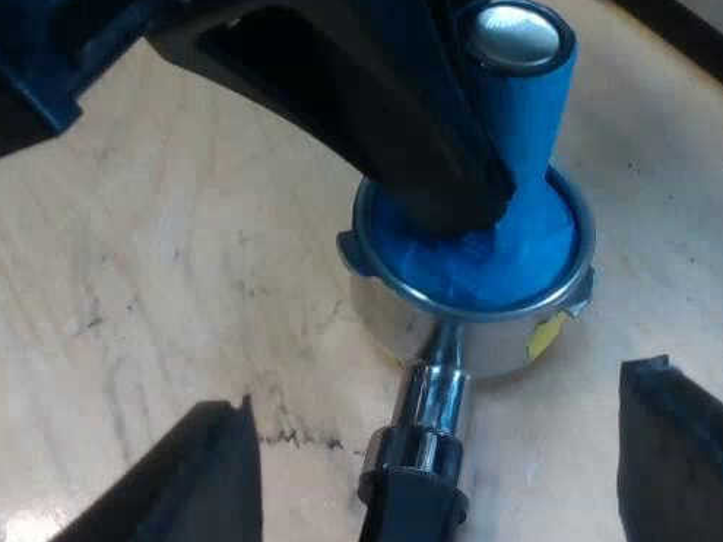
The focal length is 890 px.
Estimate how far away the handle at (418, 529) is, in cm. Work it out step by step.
Real span ≈ 2.0 cm
Edge pixels: (364, 522), (454, 534)
Apparent span = sqrt((454 - 364)^2 + (534 - 522)^2) = 91 px
Distance = focal length * real span / apparent span = 890 * 2.0 / 91 = 19.6 cm
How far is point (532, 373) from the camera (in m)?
0.237
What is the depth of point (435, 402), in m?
0.210
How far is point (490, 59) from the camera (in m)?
0.174
